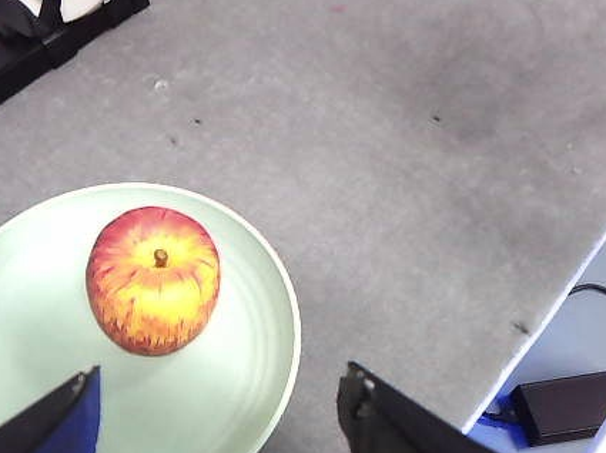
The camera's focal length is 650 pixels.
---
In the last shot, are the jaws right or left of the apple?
right
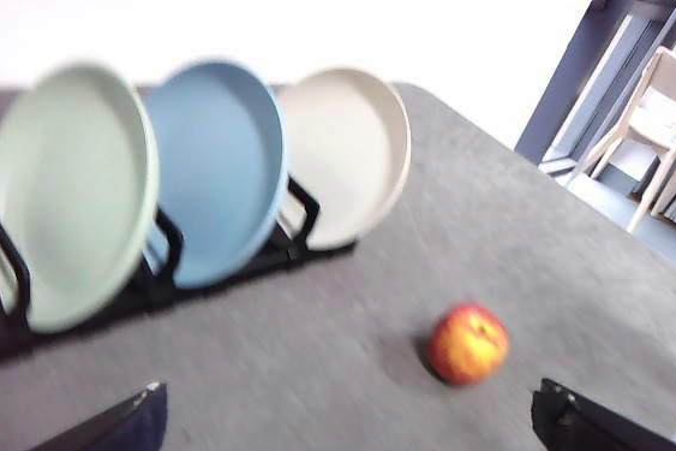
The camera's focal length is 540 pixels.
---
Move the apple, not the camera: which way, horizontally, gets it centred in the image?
left
